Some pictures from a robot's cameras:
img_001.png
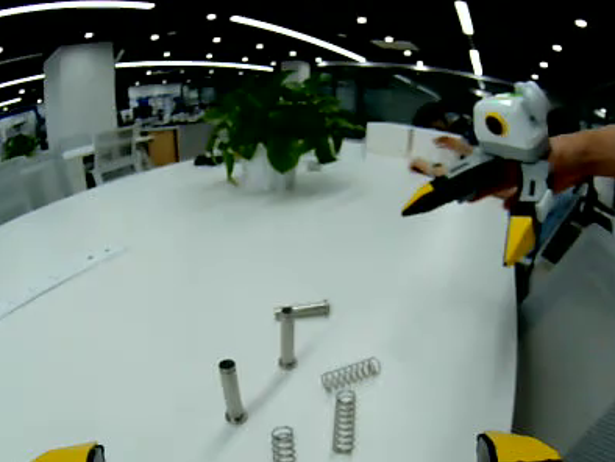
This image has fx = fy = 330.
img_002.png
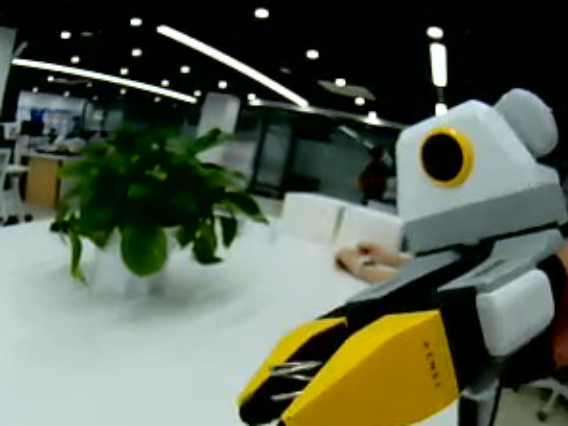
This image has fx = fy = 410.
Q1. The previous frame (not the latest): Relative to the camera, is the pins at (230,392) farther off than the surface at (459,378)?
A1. No.

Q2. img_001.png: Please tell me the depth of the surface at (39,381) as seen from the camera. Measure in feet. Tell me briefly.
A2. Depth: 0.7 feet.

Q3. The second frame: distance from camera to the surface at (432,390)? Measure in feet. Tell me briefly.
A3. Estimated at 0.3 feet.

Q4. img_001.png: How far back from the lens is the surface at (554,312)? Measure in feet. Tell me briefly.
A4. Its depth is about 1.0 feet.

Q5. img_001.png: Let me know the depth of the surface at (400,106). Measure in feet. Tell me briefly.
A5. 18.5 feet from the camera.

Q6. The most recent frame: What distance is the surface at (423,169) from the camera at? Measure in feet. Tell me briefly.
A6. It's roughly 0.6 feet from the lens.

